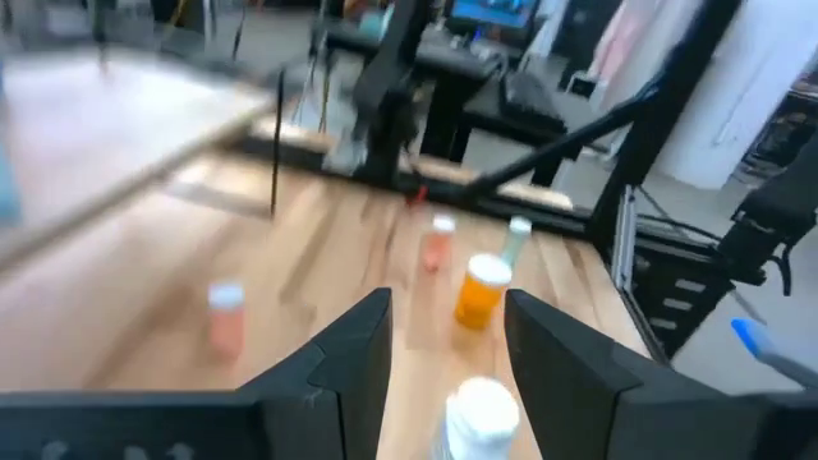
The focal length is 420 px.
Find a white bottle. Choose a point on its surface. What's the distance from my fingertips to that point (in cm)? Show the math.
Where the fingertips would meet: at (451, 306), depth ≈ 11.0 cm
White bottle: at (478, 427), depth ≈ 23.4 cm
Forward = object depth − fingertip depth = 23.4 − 11.0 = 12.4 cm
Right of the fingertips ≈ 2.7 cm
Down from the fingertips ≈ 9.1 cm
Distance = √(forward² + right² + down²) = √(12.4² + 2.7² + 9.1²) = 15.6 cm
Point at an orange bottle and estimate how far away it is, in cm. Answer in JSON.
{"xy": [487, 281], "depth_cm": 39.5}
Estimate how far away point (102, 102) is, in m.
0.340
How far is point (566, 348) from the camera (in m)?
0.072
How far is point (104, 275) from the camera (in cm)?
37.8
